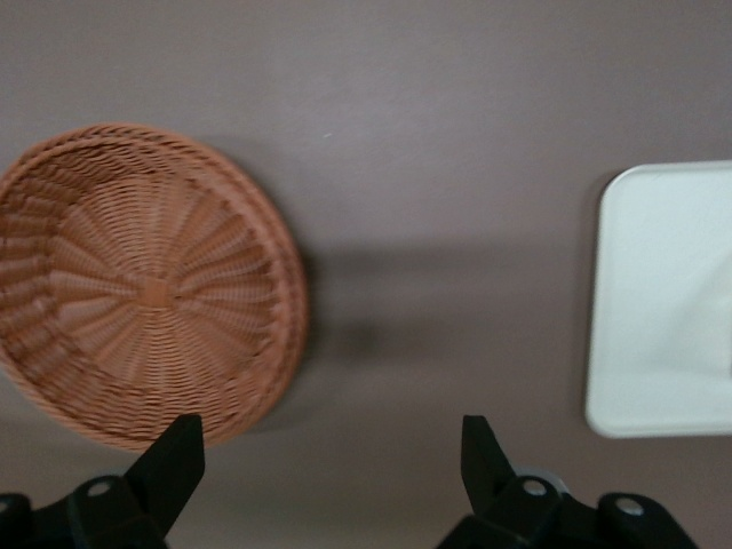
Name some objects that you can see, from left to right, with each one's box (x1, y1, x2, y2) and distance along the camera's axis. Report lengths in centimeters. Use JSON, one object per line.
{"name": "brown wicker basket", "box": [0, 124, 307, 449], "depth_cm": 42.1}
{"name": "white plastic tray", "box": [587, 161, 732, 437], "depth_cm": 43.5}

